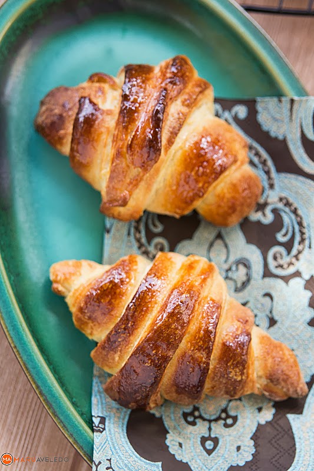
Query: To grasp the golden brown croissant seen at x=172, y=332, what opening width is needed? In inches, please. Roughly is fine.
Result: It's about 3 inches across.
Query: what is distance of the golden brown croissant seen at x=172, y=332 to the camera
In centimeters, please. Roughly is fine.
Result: 35 centimeters or so.
